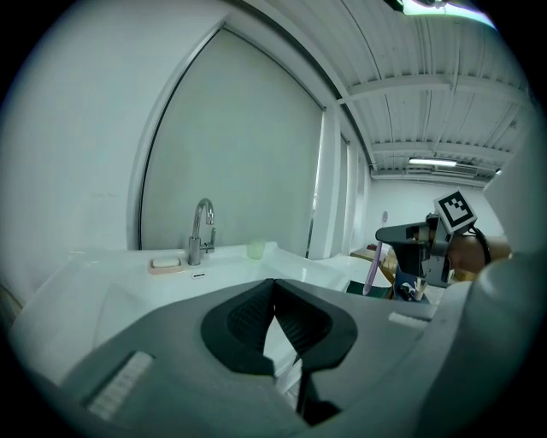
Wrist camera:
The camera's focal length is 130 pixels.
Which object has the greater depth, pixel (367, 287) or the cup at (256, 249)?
the cup at (256, 249)
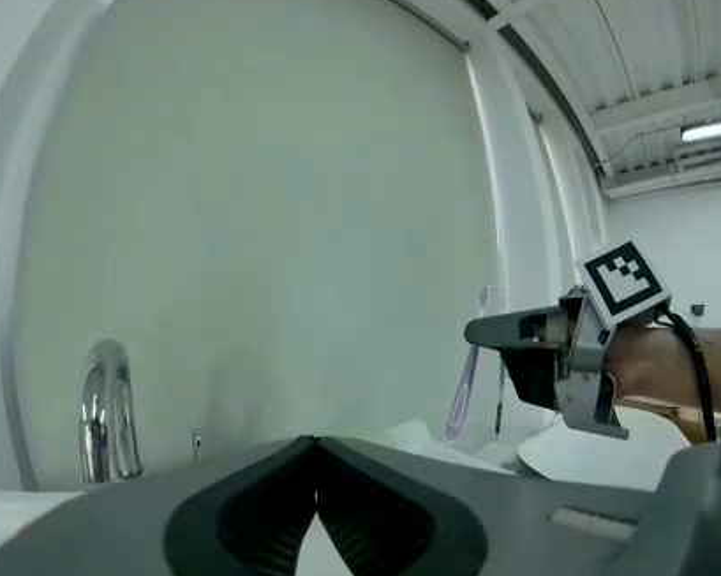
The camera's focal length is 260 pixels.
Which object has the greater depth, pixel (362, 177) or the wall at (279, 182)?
pixel (362, 177)
